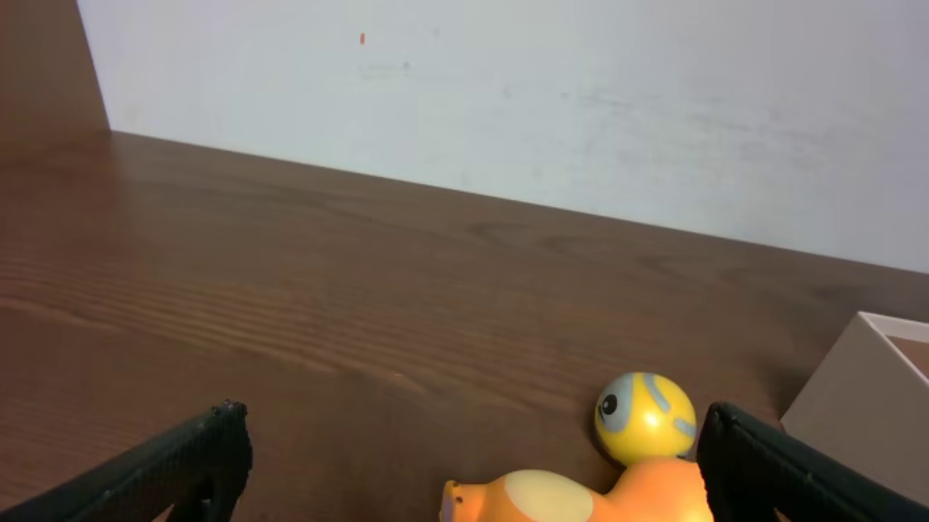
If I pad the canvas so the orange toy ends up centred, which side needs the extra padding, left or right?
right
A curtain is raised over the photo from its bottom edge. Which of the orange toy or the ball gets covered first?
the orange toy
